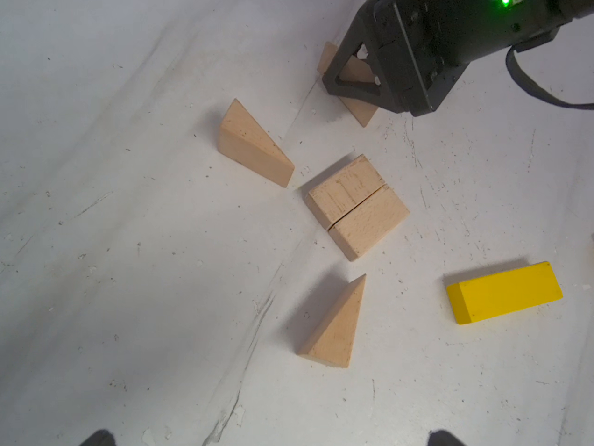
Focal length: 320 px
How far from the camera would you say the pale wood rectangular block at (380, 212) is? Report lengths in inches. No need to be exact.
9 in
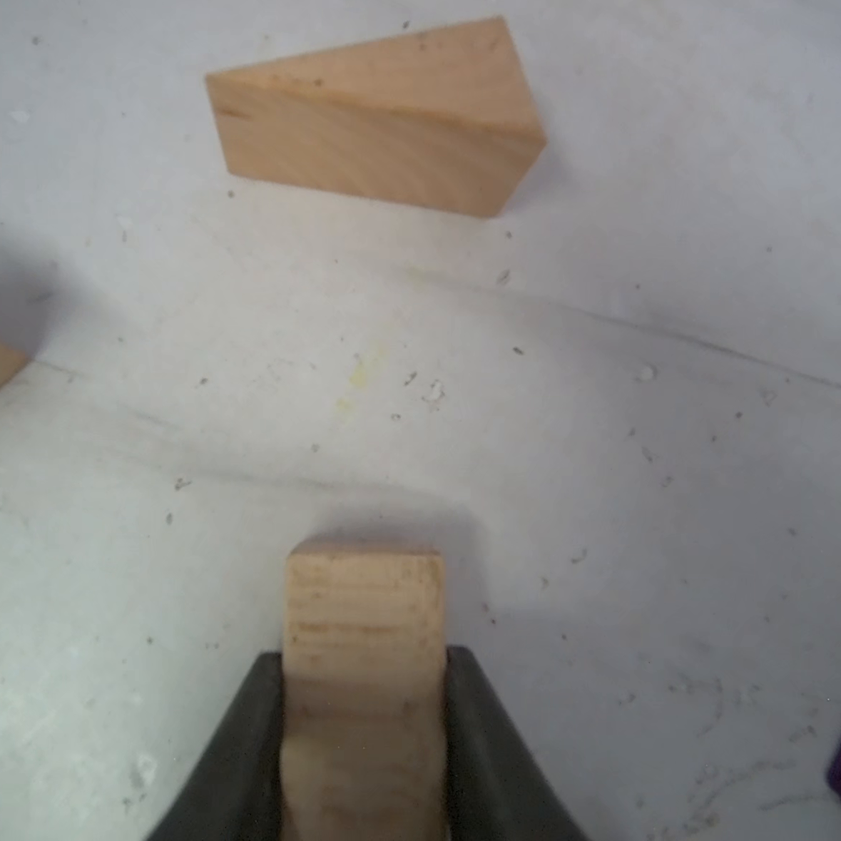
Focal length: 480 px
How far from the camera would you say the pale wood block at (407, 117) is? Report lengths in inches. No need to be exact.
4 in
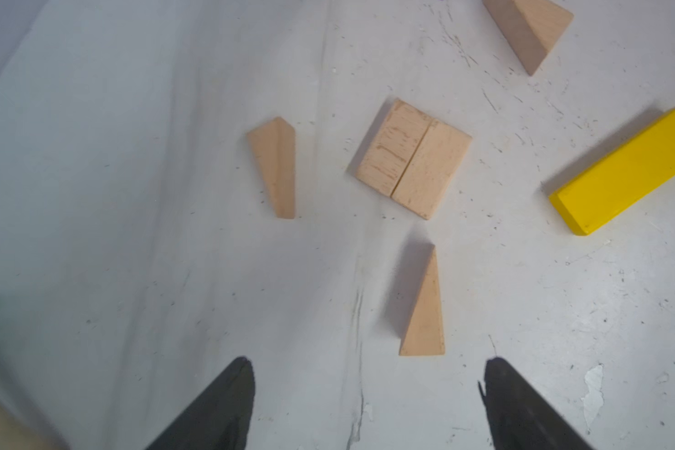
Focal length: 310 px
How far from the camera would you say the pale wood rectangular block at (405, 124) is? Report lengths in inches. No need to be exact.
8 in
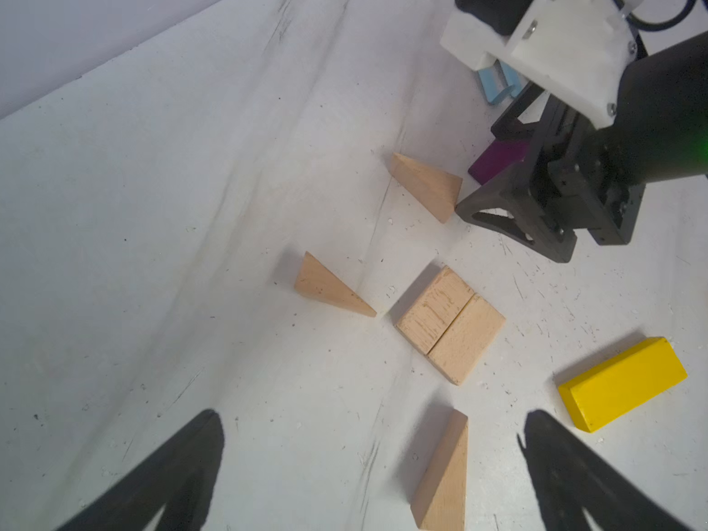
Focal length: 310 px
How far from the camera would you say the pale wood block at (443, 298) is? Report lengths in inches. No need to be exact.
9 in
